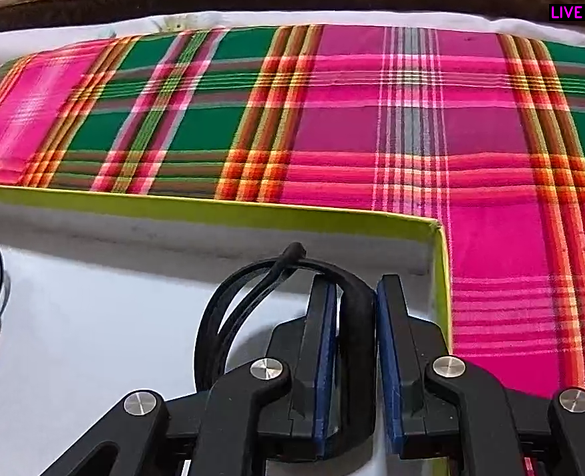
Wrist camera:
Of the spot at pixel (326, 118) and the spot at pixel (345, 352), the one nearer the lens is the spot at pixel (345, 352).
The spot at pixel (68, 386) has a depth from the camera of 6 inches.
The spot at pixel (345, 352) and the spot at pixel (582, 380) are 3 inches apart.
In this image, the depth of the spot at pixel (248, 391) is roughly 3 inches.
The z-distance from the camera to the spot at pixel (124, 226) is 6 inches.
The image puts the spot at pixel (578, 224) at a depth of 6 inches.
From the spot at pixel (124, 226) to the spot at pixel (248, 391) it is 4 inches.
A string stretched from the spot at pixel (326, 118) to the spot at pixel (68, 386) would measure 7 inches.
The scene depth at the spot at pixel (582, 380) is 4 inches.
